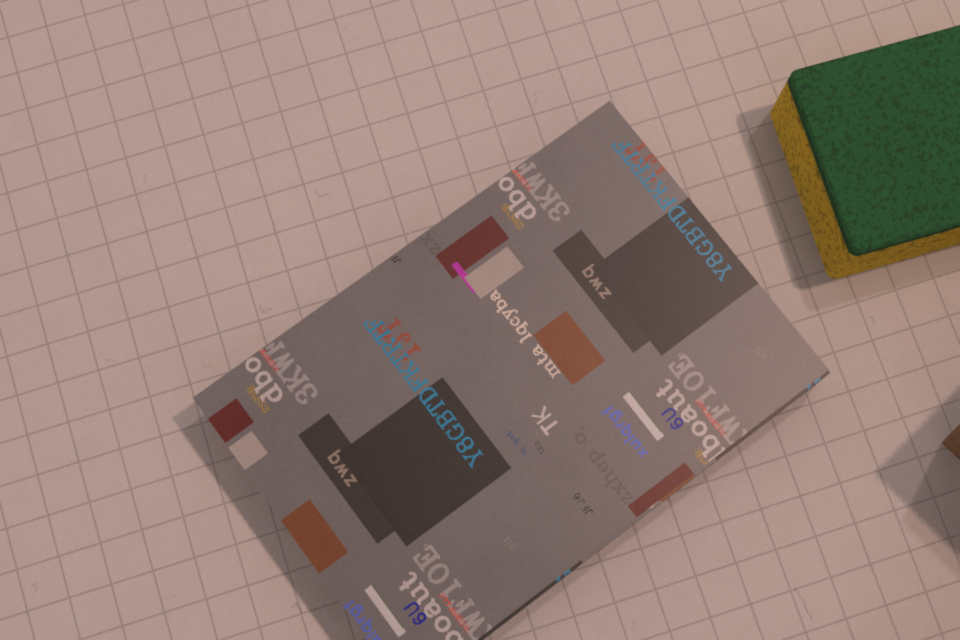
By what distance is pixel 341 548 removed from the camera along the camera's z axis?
1.651 ft

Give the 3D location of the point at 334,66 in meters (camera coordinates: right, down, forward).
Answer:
(-0.054, -0.095, 0.567)

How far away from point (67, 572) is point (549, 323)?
0.19 m

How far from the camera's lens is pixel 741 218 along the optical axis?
21.88 inches

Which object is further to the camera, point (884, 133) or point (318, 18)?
point (318, 18)

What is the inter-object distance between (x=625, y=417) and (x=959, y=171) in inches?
5.62

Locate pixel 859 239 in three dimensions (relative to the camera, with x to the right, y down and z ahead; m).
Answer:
(0.129, -0.027, 0.515)

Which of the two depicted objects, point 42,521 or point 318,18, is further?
point 318,18

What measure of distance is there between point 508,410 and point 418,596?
2.71 inches

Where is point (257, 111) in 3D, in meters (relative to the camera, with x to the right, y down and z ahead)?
(-0.082, -0.077, 0.563)

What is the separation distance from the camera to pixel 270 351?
1.700ft

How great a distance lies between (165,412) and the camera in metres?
0.54

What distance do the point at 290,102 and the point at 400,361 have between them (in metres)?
0.11

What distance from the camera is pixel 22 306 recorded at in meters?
0.55

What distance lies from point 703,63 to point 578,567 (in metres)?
0.19

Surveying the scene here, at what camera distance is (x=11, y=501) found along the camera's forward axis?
1.735ft

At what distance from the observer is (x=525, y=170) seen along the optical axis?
0.53 metres

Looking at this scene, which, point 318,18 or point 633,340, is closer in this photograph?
point 633,340

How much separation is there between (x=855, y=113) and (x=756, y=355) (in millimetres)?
91

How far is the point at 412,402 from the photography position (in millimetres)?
515

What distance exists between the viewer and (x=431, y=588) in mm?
500
